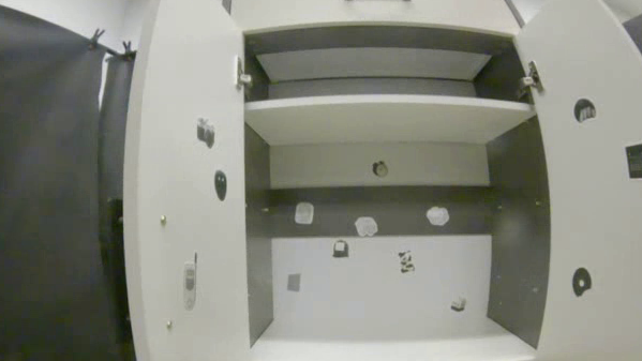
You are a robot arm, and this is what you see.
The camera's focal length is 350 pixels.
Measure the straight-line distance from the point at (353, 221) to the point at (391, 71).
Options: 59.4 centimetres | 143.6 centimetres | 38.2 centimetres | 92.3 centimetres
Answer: 38.2 centimetres
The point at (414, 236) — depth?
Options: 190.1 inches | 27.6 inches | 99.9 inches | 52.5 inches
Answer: 27.6 inches
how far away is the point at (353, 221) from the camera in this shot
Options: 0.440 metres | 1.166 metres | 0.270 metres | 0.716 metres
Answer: 0.716 metres
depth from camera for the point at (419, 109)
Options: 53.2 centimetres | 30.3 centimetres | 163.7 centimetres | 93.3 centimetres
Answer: 53.2 centimetres
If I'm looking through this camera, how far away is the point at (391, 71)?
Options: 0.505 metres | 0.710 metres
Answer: 0.710 metres
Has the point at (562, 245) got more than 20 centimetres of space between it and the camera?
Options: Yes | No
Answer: Yes
